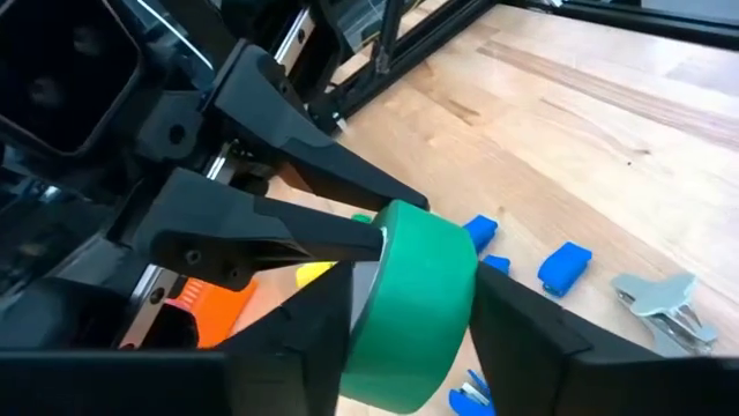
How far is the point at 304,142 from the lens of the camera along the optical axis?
0.127 m

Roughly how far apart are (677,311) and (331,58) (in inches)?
8.73

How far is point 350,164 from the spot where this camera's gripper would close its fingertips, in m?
0.041

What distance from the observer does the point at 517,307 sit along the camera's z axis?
74 mm

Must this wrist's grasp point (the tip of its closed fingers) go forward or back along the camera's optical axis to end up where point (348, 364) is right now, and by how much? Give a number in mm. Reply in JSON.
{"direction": "back", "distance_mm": 19}

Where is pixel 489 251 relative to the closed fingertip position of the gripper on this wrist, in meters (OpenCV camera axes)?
(0.089, 0.015, 0.208)

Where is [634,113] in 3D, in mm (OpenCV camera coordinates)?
(231, -87, 327)

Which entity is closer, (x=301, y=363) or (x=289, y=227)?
(x=301, y=363)

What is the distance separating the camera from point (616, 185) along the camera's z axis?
0.296 metres

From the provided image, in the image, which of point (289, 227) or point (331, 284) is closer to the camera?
point (331, 284)

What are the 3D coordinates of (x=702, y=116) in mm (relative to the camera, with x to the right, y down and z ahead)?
(263, -76, 295)

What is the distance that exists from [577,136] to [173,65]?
336 millimetres

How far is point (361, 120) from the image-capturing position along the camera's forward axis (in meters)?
0.549

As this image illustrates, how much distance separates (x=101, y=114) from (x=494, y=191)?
0.310 m

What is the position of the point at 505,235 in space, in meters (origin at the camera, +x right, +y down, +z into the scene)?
(0.113, 0.020, 0.319)

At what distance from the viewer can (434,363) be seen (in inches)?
3.58

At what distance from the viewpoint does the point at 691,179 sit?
271 mm

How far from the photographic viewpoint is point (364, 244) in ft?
0.369

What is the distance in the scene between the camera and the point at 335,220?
0.383 feet

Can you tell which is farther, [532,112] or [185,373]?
[532,112]

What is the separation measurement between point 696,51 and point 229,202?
0.426 metres

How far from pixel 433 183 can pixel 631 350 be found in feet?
1.130

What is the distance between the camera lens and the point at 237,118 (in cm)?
12.3

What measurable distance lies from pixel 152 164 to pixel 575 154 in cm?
33.1

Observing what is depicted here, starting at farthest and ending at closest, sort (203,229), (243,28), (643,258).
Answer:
1. (643,258)
2. (243,28)
3. (203,229)

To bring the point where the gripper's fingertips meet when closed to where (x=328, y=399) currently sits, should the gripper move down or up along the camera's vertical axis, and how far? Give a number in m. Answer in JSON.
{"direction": "down", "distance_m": 0.019}

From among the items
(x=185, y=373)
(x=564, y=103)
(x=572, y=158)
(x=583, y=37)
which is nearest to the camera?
(x=185, y=373)
